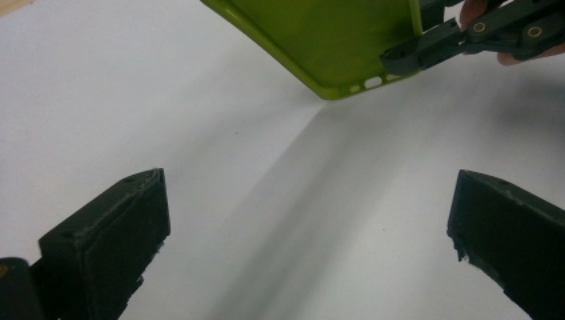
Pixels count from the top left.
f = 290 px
more distant of the point at (265, 200) / the point at (480, 28):
The point at (265, 200).
the point at (71, 46) distance from viewpoint:
9.8 inches.
distance camera to the point at (53, 107):
8.6 inches.
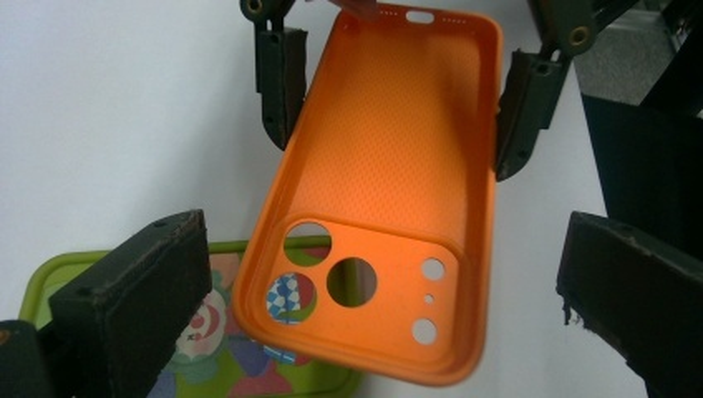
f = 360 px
more distant of the point at (37, 314) / the point at (350, 223):
The point at (37, 314).
the point at (100, 143) distance from viewpoint:
8.4 inches.
distance camera to the point at (199, 108):
8.9 inches.
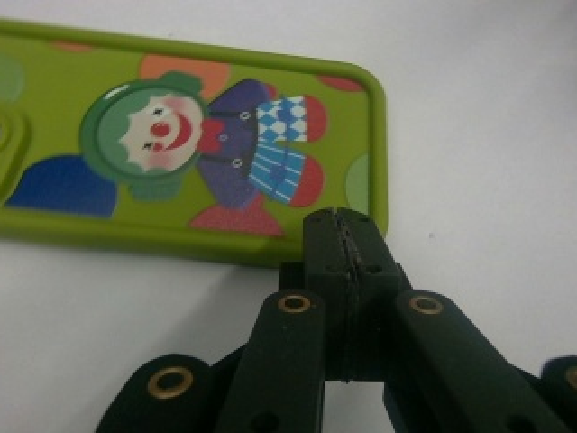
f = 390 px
more distant of the point at (426, 410) / the point at (53, 100):
The point at (53, 100).
the point at (386, 53) distance from viewpoint:
6.4 inches.
distance camera to the point at (552, 282):
4.9 inches.
